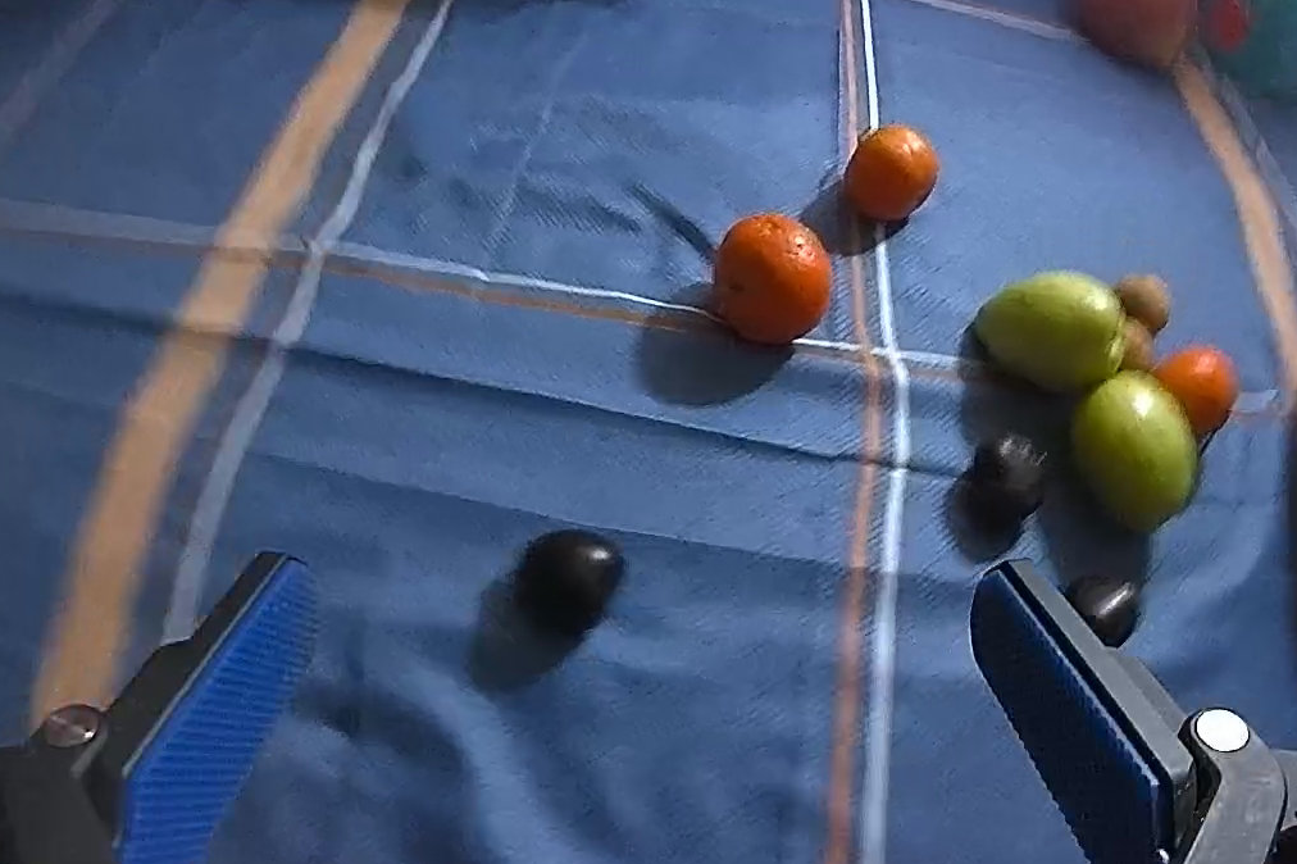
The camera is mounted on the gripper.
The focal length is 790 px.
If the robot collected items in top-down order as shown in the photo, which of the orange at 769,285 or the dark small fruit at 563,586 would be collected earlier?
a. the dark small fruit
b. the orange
b.
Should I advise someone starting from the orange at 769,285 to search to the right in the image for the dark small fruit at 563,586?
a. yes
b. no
b.
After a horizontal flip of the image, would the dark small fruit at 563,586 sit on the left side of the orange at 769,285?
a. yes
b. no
b.
